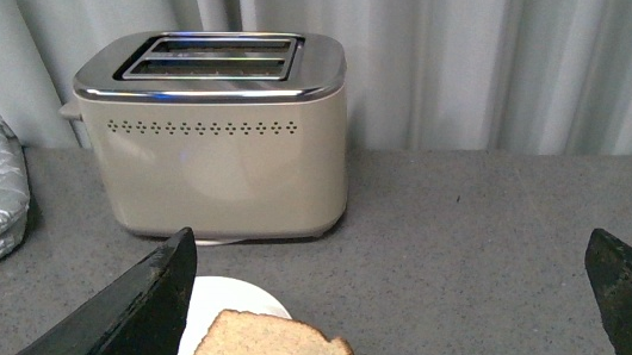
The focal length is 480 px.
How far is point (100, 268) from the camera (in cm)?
47.6
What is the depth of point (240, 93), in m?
0.40
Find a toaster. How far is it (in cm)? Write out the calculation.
Position in the image: (218, 129)
Edge pixels: (90, 136), (345, 136)
Span in the image = 345 - 90 = 255 px
Physical span ≈ 23.7 cm
Distance = focal length * physical span / span in the image = 480 * 23.7 / 255 = 44.6 cm
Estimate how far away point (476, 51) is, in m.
0.60
